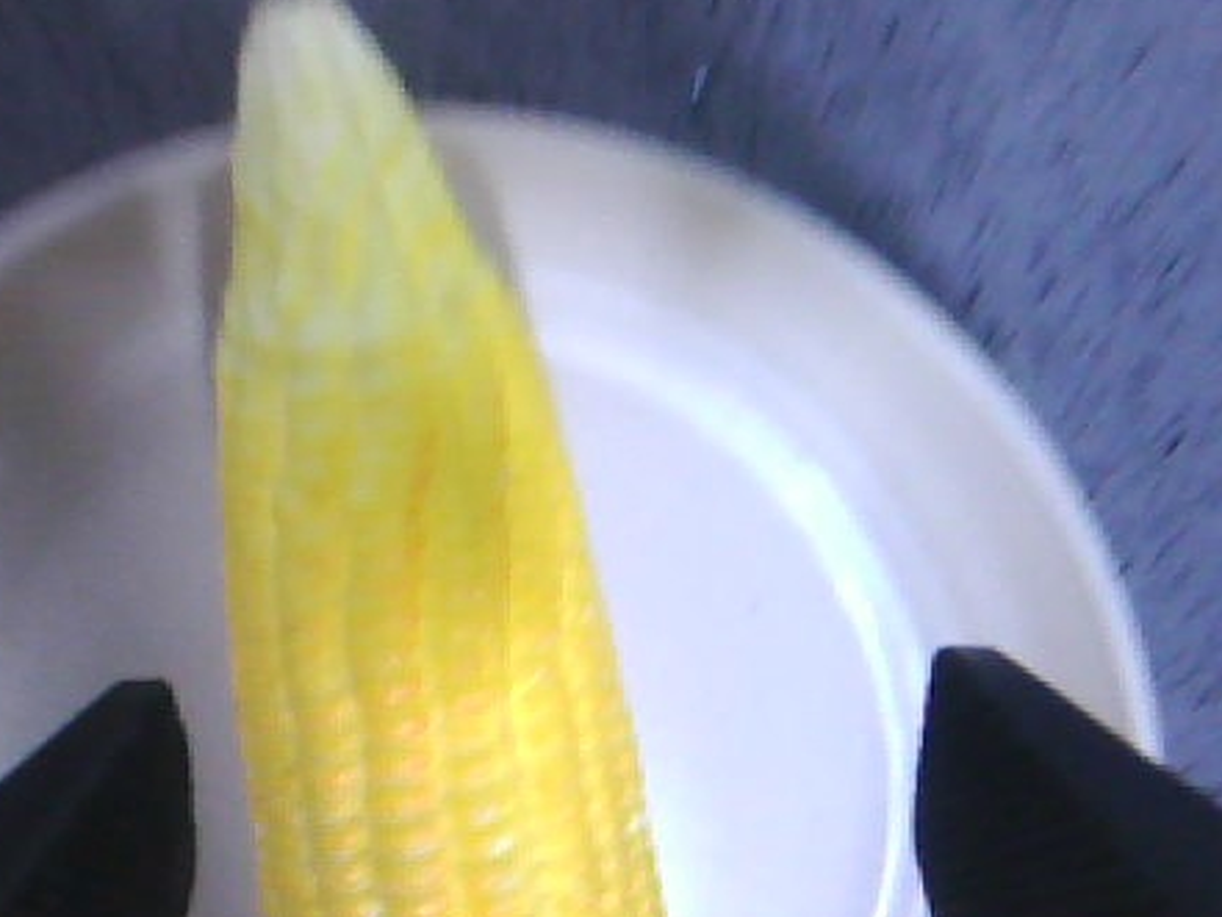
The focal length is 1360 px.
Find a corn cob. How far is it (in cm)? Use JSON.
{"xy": [464, 912], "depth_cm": 14.2}
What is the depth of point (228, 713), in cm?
18.3
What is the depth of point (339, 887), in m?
0.14
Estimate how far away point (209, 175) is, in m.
0.16
